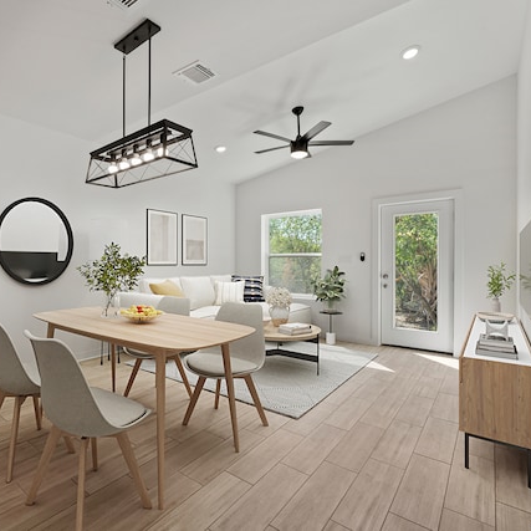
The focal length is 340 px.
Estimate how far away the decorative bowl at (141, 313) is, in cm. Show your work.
Edges: (120, 311), (161, 314)
Actual size ≈ 28.9 cm
Size in the image = √((161 − 120)² + (314 − 311)²) = 41 px
Depth = focal length × actual size ÷ size in the image = 340 × 28.9 ÷ 41 = 239.7 cm
